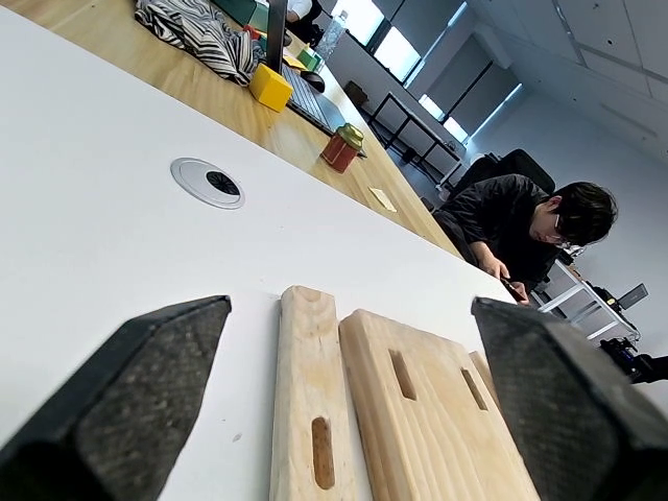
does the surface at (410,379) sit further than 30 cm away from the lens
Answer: No
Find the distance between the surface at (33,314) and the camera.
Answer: Around 13 cm
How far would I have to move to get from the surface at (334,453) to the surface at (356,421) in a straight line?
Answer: Around 5 cm
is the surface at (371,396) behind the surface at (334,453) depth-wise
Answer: Yes
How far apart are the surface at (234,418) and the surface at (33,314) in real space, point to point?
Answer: Around 9 cm
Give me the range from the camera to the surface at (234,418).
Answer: Around 15 cm
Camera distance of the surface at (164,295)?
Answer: Around 17 cm
